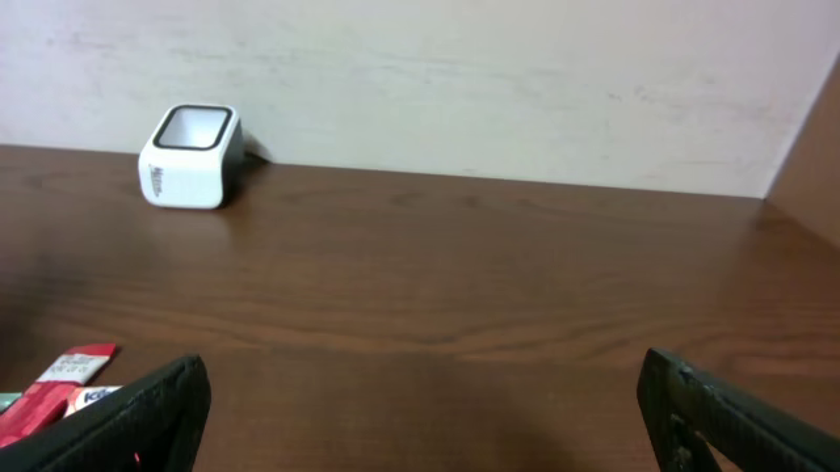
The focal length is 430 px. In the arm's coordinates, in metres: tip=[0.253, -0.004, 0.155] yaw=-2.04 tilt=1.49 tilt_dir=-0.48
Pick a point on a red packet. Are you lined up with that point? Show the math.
Red packet: pixel (36, 411)
Going straight down, the gripper lands: below the image
Gap right in the image ≈ -0.214 m
Gap up in the image ≈ 0.098 m
Image right, in the arm's axes = (cos(yaw), sin(yaw)) = (cos(-2.04), sin(-2.04)) = (-0.452, -0.892)
Image up, in the arm's axes = (-sin(yaw), cos(yaw)) = (0.892, -0.452)
Move = gap right × image right + gap up × image up = -0.214 × (-0.452, -0.892) + 0.098 × (0.892, -0.452) = (0.184, 0.147) m
Goal = tip + move = (0.253, -0.004) + (0.184, 0.147) = (0.437, 0.143) m
Length of the move = √(0.184² + 0.147²) = 0.236 m
Lined up (within 0.02 m)? 0.236 ≥ 0.02, so no
